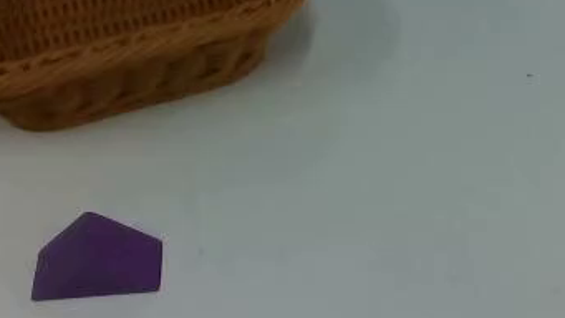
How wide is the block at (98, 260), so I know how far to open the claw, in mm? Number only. 59
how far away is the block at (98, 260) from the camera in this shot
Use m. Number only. 0.475
